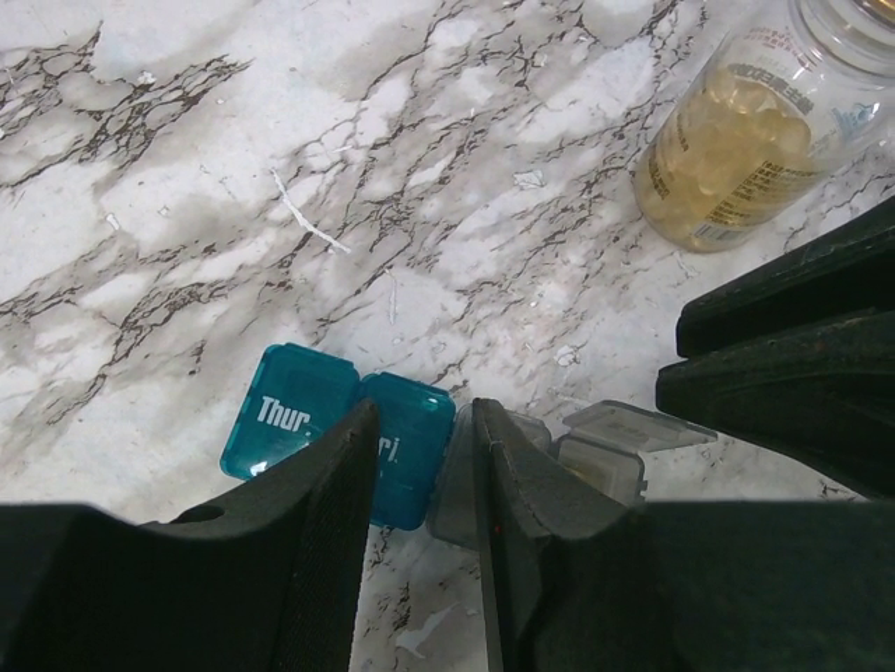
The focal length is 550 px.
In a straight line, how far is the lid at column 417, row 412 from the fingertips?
0.5 centimeters
